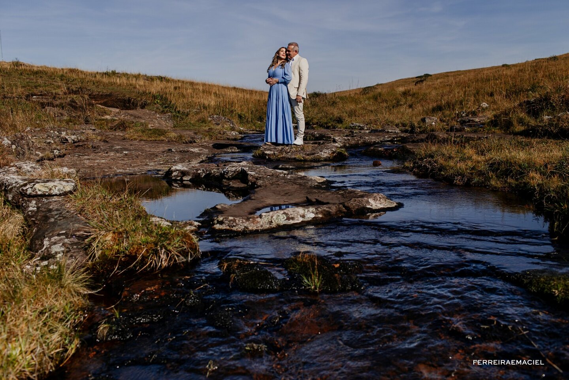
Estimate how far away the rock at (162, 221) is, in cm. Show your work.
Opposite edges: (150, 218), (171, 225)
True size: about 25.3 cm
Size in pixels = sqrt((171 - 150)^2 + (225 - 218)^2) = 22 px
Focal length: about 400 px
Depth = focal length * true size / size in pixels = 400 * 25.3 / 22 = 460.0 cm
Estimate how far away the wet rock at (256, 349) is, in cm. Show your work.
Opposite edges: (244, 346), (266, 349)
True size: about 14.5 cm
Size in pixels = sqrt((266 - 244)^2 + (349 - 346)^2) = 22 px
Depth = focal length * true size / size in pixels = 400 * 14.5 / 22 = 263.6 cm
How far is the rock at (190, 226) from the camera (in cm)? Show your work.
Opposite edges: (179, 222), (199, 228)
True size: about 25.4 cm
Size in pixels = sqrt((199 - 179)^2 + (228 - 222)^2) = 21 px
Depth = focal length * true size / size in pixels = 400 * 25.4 / 21 = 483.8 cm
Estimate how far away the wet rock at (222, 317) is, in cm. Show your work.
Opposite edges: (206, 317), (233, 317)
True size: about 19.5 cm
Size in pixels = 233 - 206 = 27 px
Depth = focal length * true size / size in pixels = 400 * 19.5 / 27 = 288.9 cm
